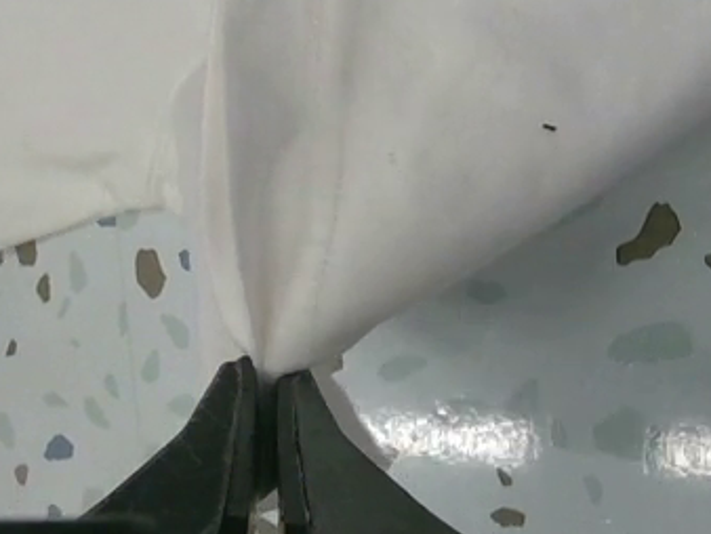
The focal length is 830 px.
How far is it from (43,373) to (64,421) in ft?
0.075

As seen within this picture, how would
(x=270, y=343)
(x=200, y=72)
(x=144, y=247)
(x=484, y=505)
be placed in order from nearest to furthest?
(x=270, y=343)
(x=484, y=505)
(x=200, y=72)
(x=144, y=247)

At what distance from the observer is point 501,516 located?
251 mm

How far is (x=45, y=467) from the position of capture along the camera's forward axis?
348 mm

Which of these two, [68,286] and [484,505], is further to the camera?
[68,286]

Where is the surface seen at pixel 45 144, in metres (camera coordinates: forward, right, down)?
(0.318, -0.123, -0.049)

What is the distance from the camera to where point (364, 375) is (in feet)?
0.884

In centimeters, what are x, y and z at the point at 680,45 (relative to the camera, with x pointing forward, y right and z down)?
(19.6, 7.3, -5.0)

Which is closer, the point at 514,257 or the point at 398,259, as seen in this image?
the point at 398,259

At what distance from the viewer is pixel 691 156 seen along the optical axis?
0.219m

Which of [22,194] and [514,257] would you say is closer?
[514,257]

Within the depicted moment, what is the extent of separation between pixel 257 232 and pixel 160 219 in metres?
0.162

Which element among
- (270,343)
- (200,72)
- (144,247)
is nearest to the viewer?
(270,343)

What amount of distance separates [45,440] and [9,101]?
144mm

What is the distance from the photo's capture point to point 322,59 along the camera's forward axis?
6.75 inches

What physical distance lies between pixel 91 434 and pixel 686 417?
22.5cm

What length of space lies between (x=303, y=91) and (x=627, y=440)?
0.135m

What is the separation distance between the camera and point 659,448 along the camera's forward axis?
22.9cm

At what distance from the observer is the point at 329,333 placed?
149mm

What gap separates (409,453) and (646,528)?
2.81 inches

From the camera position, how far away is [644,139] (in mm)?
204

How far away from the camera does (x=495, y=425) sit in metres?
0.250

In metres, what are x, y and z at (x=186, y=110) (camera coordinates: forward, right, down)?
(0.283, -0.059, -0.054)
